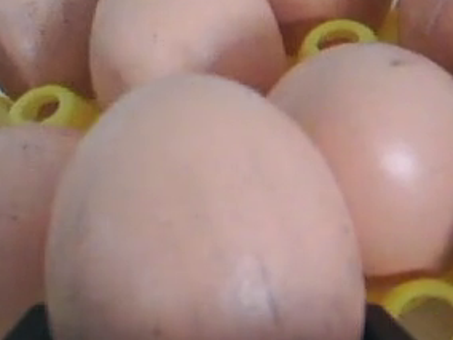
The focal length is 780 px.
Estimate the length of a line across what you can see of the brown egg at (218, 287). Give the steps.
True size: about 4.1 cm
Endpoints: (48, 287), (362, 287)
Size in pixels = 362 - 48 = 314 px
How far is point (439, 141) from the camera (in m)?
0.13
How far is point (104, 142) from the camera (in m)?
0.10
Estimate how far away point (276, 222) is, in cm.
9.4
